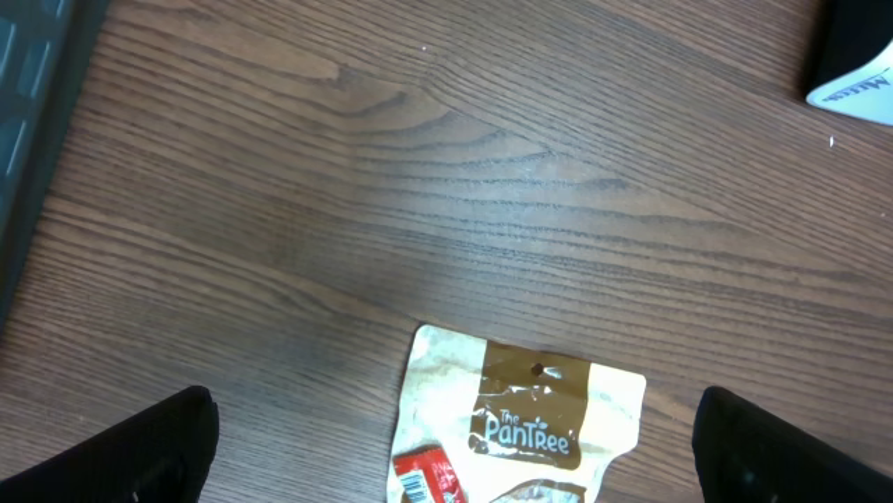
How much do the fingers need to go left or right to get in line with the barcode? Answer in cm.

left by 2.0

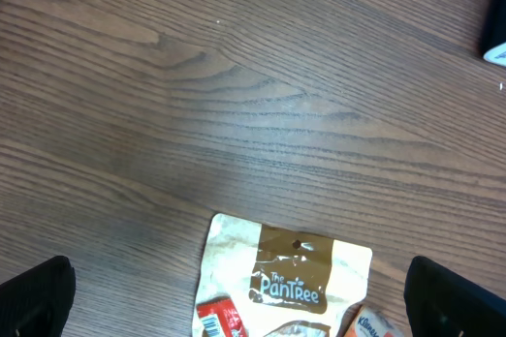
How much do the fingers need to go left or right to get in line with the barcode? Answer in cm.

left by 2.0

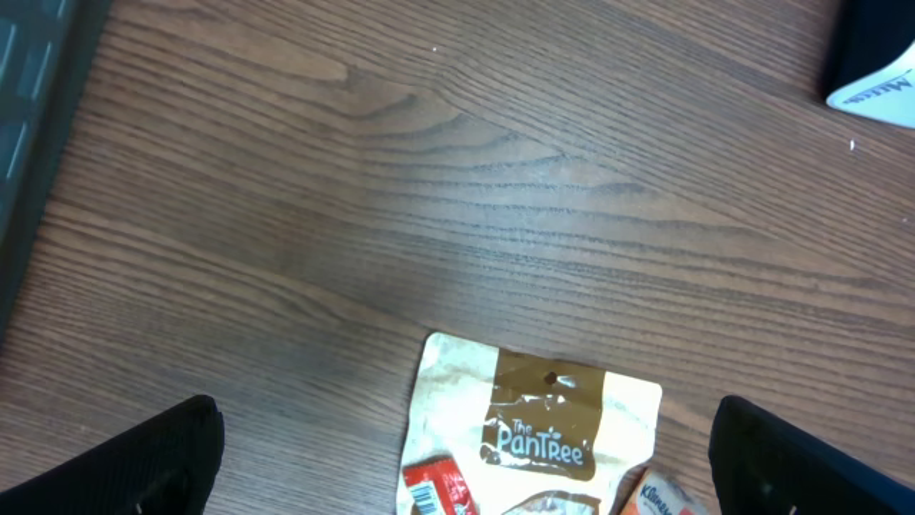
How much do the fingers need to go left or right to get in line with the barcode? Answer in cm.

left by 2.0

